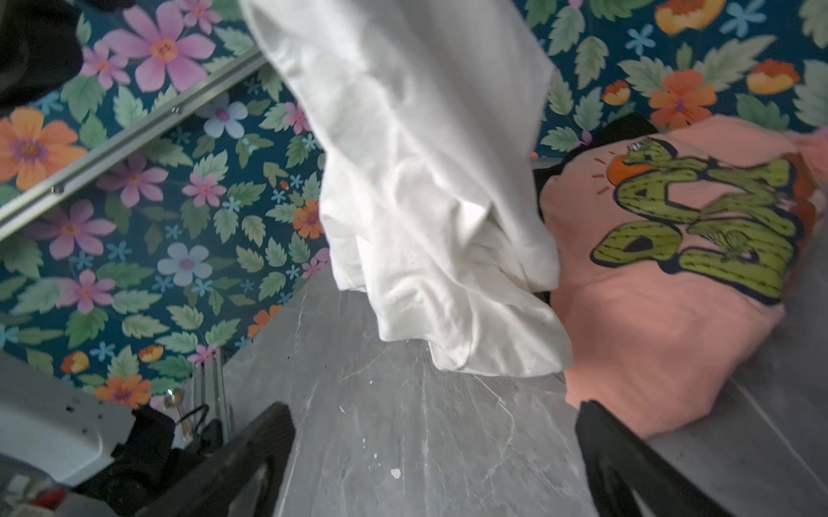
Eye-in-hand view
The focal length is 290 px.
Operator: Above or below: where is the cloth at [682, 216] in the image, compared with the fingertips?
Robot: above
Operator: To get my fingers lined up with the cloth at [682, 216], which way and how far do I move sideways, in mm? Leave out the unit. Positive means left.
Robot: -254
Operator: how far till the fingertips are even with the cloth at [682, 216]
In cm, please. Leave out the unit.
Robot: 20.9
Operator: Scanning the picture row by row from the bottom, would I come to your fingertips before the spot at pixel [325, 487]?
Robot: no
